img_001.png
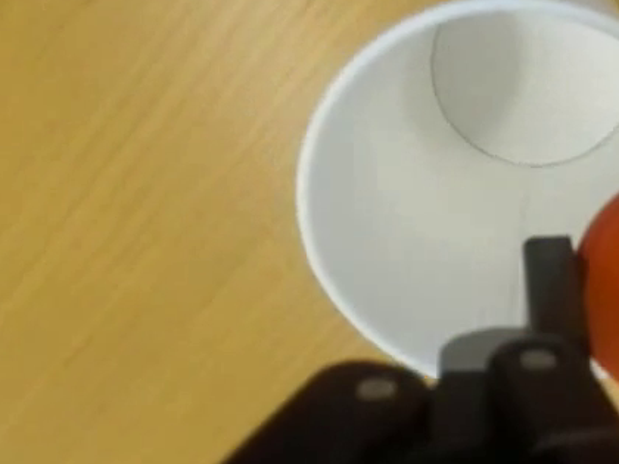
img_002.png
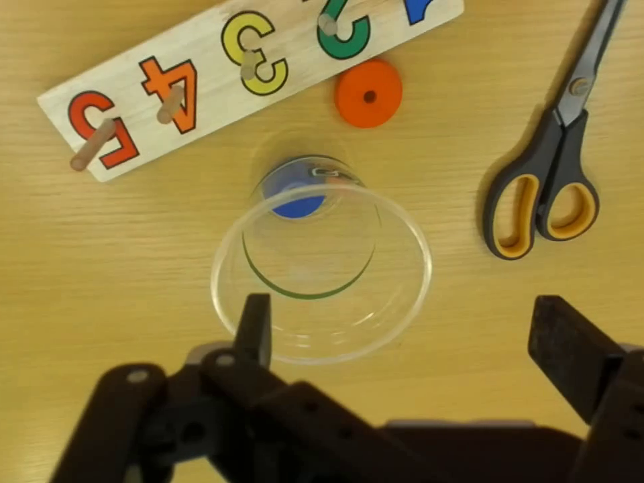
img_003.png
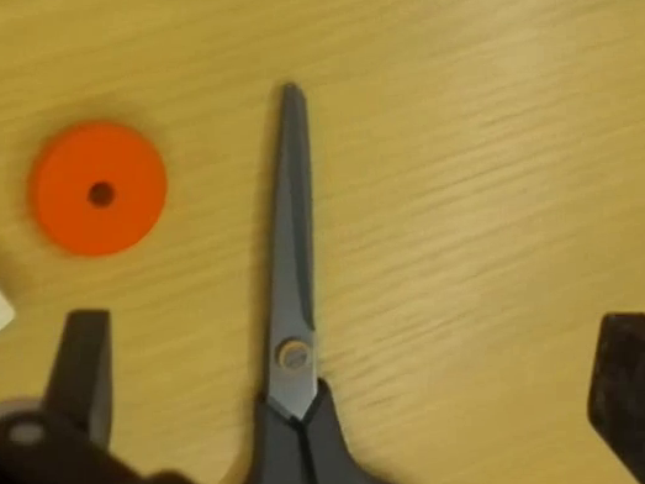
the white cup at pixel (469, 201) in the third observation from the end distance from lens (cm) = 30.2
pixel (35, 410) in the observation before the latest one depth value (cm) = 38.9
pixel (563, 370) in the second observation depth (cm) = 14.1
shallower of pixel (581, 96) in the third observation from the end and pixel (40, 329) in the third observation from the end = pixel (581, 96) in the third observation from the end
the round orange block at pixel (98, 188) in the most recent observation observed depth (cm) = 23.9
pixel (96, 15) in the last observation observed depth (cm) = 22.9
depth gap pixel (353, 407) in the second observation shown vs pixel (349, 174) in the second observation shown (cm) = 14.8
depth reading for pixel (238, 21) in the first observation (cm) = 32.9
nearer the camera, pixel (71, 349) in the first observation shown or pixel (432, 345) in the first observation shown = pixel (432, 345) in the first observation shown
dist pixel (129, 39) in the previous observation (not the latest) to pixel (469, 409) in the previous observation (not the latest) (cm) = 40.1
